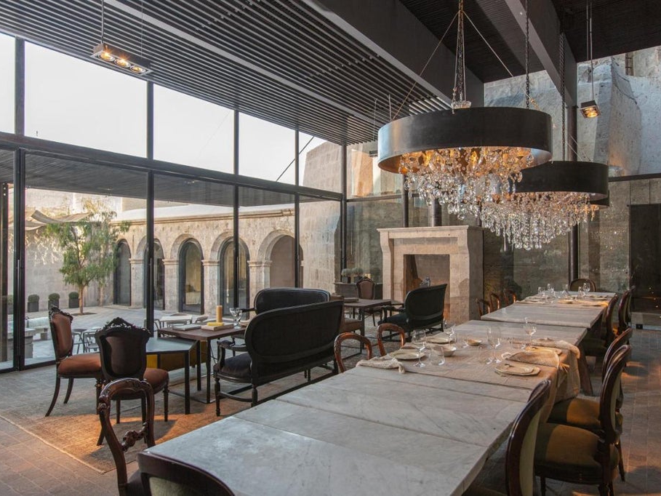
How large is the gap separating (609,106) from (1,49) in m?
10.6

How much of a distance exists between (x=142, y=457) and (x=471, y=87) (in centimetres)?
832

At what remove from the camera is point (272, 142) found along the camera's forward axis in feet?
30.9

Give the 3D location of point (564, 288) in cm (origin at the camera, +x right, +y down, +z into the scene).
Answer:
(479, 83, 894)

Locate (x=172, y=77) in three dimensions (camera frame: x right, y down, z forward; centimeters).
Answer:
(-240, -259, 685)

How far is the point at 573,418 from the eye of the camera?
8.61 ft

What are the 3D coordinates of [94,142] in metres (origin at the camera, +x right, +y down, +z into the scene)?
(-3.35, -1.50, 6.42)

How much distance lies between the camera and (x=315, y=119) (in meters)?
9.15

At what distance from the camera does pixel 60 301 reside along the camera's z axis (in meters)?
6.40

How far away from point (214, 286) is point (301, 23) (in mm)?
5262

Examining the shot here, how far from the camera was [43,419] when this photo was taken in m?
4.06

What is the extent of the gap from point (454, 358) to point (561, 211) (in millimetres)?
4539

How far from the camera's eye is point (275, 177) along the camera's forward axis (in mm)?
9522

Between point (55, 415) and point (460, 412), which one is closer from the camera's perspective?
point (460, 412)

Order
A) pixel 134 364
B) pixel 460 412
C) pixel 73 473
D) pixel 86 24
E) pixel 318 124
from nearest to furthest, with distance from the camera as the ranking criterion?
pixel 460 412 < pixel 73 473 < pixel 134 364 < pixel 86 24 < pixel 318 124

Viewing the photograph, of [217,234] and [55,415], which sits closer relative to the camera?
[55,415]

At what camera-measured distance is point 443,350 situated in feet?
10.1

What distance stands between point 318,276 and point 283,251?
3.58ft

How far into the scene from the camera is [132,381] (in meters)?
1.89

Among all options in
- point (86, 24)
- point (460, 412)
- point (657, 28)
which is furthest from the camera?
point (657, 28)

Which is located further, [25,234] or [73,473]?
[25,234]

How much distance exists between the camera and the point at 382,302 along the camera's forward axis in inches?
278

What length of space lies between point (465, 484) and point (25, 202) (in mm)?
6410
